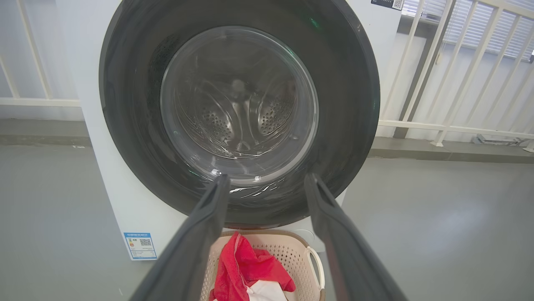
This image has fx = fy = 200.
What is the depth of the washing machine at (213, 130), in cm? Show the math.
Actual size ≈ 57.0 cm
Edges: (88, 130), (375, 130)
Size in pixels = 375 - 88 = 287 px
Depth = focal length * actual size / size in pixels = 200 * 57.0 / 287 = 39.7 cm
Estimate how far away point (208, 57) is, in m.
0.380
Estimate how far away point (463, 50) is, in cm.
128.5
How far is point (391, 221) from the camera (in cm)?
92.3
